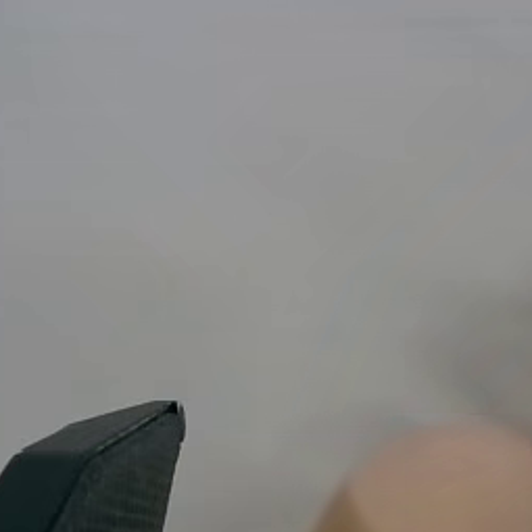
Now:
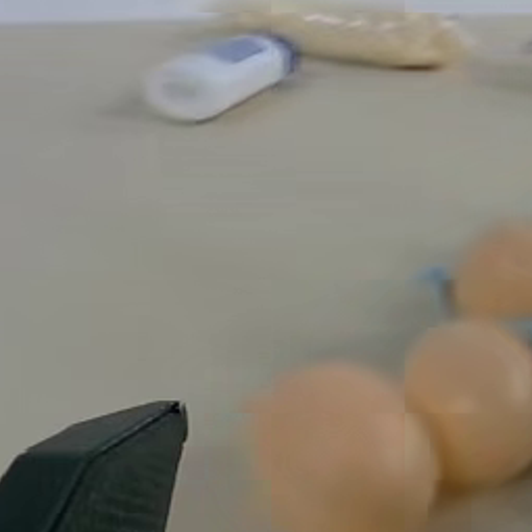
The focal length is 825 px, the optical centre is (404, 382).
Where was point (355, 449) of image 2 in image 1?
out of view
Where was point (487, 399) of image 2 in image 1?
out of view
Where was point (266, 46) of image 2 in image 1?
out of view
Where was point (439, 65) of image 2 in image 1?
out of view
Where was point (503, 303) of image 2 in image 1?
out of view
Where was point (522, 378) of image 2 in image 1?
out of view
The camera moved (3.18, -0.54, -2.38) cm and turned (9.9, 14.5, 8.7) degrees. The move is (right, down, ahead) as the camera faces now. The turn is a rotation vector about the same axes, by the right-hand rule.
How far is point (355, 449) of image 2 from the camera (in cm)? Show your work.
Same point in image 1: out of view, so can't triangulate
Depth by eye ≈ 16.8 cm
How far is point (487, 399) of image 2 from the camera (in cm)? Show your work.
Same point in image 1: out of view, so can't triangulate
Depth by eye ≈ 18.5 cm
